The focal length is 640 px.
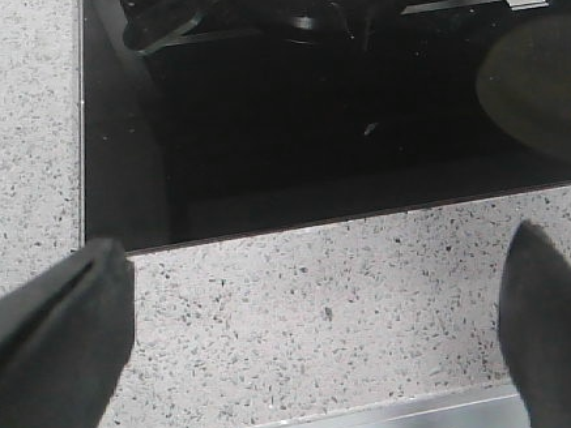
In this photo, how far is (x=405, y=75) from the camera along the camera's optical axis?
1.114 feet

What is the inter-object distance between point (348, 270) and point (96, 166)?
13.6 centimetres

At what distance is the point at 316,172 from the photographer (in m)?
0.322

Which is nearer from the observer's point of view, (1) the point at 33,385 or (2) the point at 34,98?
(1) the point at 33,385

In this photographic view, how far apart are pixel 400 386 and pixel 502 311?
0.612 feet

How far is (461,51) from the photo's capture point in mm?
343

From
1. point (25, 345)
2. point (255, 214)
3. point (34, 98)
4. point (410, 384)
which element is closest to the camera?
point (25, 345)

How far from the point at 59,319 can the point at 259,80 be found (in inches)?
10.63

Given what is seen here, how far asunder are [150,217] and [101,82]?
0.085 meters

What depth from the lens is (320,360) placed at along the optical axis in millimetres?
293

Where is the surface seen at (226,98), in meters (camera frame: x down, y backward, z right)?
(-0.062, -0.340, -0.031)

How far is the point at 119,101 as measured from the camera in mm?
343

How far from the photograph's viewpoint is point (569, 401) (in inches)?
3.54

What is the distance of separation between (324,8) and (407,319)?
180 mm

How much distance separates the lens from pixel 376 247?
0.310m

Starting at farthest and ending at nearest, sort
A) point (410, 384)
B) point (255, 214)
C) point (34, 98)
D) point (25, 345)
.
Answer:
1. point (34, 98)
2. point (255, 214)
3. point (410, 384)
4. point (25, 345)

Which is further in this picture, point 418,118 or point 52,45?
point 52,45

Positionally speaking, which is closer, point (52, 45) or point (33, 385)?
point (33, 385)

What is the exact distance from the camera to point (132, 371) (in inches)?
11.60

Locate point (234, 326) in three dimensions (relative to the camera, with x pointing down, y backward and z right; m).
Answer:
(0.051, -0.300, -0.023)

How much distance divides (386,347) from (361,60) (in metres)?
0.153

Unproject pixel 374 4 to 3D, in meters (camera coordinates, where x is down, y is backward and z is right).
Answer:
(-0.121, -0.357, 0.051)

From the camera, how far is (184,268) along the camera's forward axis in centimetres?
31.0
